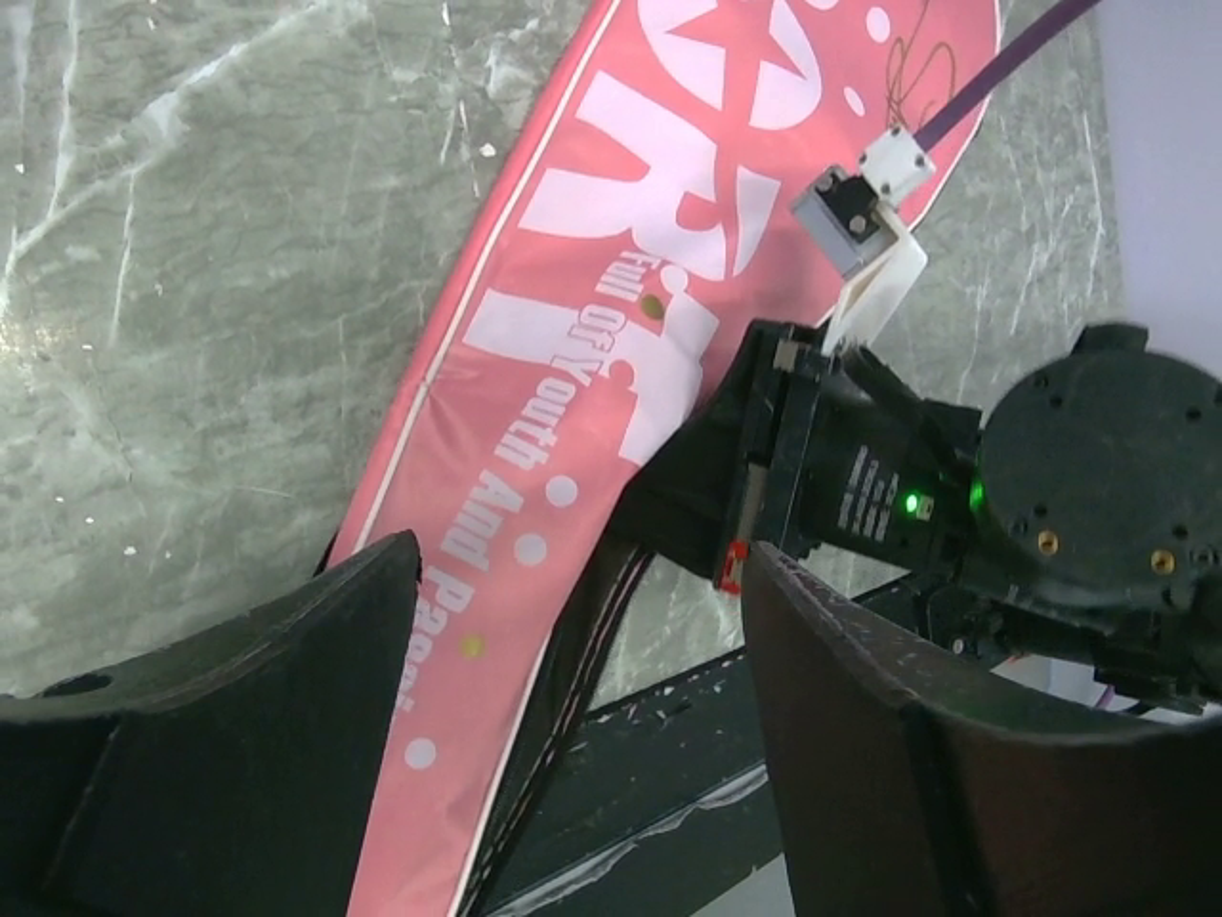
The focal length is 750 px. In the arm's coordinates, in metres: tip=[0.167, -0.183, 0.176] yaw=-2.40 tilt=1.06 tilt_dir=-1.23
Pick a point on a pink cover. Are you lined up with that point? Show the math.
Pink cover: at (634, 237)
Going straight down, the gripper lands at: (358, 524)
Gap right in the picture: about 0.110 m
Gap up in the picture: about 0.124 m
Picture right, in the arm's axes = (cos(yaw), sin(yaw)) = (cos(-2.40), sin(-2.40)) = (-0.737, -0.675)
Picture up, in the arm's axes = (-sin(yaw), cos(yaw)) = (0.675, -0.737)
Move = gap right * picture right + gap up * picture up = 0.110 * (-0.737, -0.675) + 0.124 * (0.675, -0.737) = (0.003, -0.166) m
Goal = tip + move = (0.167, -0.183) + (0.003, -0.166) = (0.170, -0.349) m
Distance to move = sqrt(0.003^2 + (-0.166)^2) = 0.166 m
Lined up (within 0.02 m)? 0.166 >= 0.02, so no
